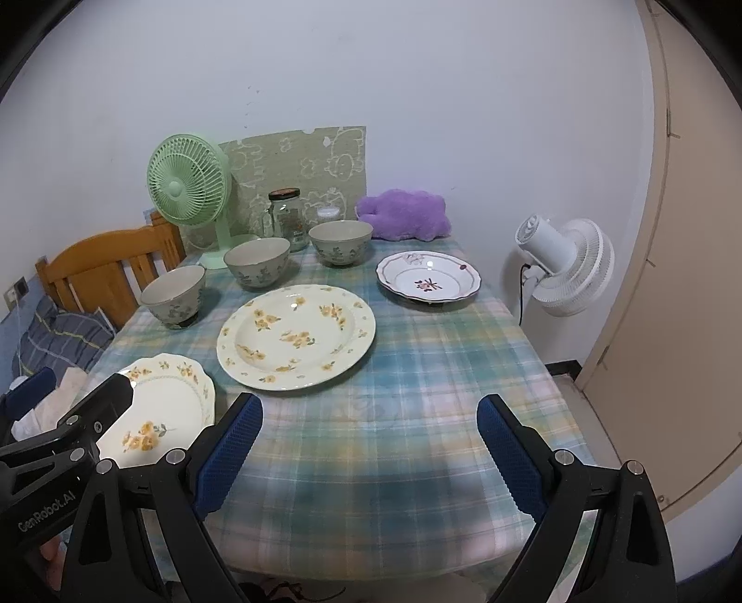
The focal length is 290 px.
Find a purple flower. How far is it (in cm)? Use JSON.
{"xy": [405, 215], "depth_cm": 63.6}
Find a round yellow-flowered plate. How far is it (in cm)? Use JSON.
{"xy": [296, 336], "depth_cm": 38.2}
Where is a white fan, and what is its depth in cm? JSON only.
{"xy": [566, 264], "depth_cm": 59.4}
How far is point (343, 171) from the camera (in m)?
0.65
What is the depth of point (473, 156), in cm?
63.1
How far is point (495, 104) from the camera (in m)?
0.54
